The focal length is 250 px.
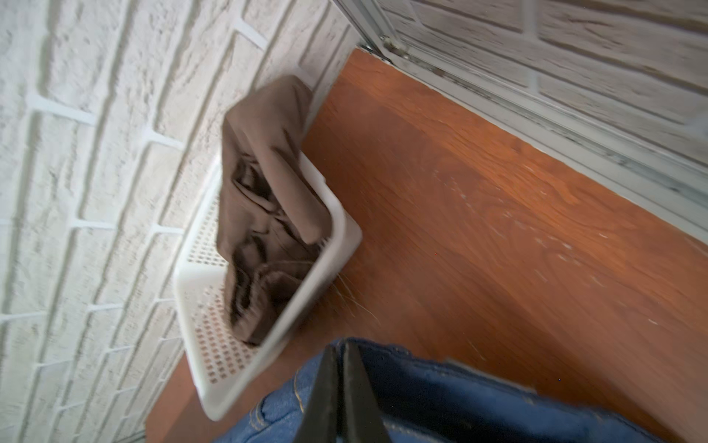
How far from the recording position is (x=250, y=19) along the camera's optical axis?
31.0 cm

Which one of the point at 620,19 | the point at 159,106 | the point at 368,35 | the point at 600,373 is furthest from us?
the point at 368,35

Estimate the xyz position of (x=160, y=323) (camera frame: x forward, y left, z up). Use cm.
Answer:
(53.9, 39.1, -21.8)

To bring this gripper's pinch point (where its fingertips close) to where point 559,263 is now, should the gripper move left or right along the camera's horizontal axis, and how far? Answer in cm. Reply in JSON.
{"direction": "right", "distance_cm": 19.4}

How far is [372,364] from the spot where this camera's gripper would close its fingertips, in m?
0.018

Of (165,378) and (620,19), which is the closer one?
(620,19)

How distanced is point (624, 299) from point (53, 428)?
1.001 metres

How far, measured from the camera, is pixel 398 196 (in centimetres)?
32.0

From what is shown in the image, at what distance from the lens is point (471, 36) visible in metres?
0.258

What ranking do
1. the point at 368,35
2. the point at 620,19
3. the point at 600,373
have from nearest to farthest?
the point at 620,19
the point at 600,373
the point at 368,35

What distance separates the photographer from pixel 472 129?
0.273 m

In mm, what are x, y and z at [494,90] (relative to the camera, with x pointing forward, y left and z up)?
(309, -191, 146)

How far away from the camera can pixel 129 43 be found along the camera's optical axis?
10.37 inches

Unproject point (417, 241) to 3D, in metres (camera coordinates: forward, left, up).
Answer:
(0.297, -0.092, -0.028)

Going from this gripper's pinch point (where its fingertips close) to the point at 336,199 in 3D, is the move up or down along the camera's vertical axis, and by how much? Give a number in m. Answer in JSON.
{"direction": "up", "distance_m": 0.066}

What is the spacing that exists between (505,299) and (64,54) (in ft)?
1.583

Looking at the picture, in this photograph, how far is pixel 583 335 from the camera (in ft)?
0.670

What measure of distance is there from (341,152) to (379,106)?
83 millimetres

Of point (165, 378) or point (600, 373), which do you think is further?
point (165, 378)

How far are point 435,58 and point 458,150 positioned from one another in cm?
16.3

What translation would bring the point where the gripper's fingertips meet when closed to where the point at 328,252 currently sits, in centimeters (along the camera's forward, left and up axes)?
(14.6, 1.1, 1.7)

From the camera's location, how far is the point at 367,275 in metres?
0.334

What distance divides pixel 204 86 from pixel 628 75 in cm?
41.5

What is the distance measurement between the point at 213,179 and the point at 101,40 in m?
0.194

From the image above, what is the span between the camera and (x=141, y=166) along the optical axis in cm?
33.9

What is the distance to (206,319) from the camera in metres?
0.440

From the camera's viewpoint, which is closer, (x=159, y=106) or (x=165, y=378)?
(x=159, y=106)
